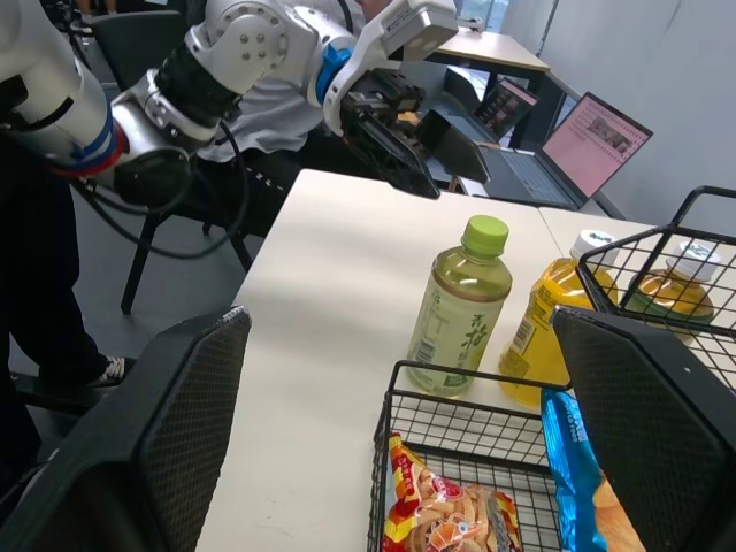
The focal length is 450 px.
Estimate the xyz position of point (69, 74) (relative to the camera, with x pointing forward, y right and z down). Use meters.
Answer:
(0.292, -0.198, -0.134)

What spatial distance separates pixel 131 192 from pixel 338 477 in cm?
27.9

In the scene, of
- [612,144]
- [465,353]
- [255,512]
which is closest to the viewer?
[255,512]

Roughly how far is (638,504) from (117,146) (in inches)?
15.32

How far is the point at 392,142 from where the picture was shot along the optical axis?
0.973 ft

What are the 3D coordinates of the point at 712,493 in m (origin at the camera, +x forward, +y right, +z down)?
(0.059, 0.045, 0.029)

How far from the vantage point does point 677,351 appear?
7.2 cm

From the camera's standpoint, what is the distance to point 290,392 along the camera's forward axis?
1.197 feet

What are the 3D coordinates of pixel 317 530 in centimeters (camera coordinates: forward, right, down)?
(28.3, -3.4, 16.1)

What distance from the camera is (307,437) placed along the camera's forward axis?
33.5 centimetres

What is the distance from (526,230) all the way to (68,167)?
0.561m

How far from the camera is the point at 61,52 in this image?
28.5 centimetres

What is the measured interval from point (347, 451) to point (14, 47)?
328mm

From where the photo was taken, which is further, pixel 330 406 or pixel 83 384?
pixel 83 384

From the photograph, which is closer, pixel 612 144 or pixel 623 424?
pixel 623 424

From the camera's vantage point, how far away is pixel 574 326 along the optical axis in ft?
0.314

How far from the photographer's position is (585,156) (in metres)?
1.117

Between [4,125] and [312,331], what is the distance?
0.903 feet

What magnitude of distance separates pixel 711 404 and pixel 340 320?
15.38 inches

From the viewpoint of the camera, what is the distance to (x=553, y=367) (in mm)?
359

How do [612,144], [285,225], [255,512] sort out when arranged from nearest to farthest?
[255,512]
[285,225]
[612,144]

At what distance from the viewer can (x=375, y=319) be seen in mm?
453

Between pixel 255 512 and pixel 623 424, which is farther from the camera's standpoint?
pixel 255 512
